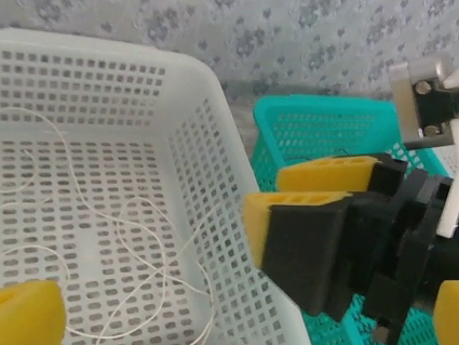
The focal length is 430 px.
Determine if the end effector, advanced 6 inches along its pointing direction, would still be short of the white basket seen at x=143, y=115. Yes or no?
yes
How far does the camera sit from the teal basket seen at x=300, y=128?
20.8 inches
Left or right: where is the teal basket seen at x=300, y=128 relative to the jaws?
right
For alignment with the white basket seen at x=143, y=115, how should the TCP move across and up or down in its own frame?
left by 4.6 inches / down by 4.1 inches
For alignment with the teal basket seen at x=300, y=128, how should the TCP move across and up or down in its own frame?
right by 2.6 inches / down by 5.4 inches
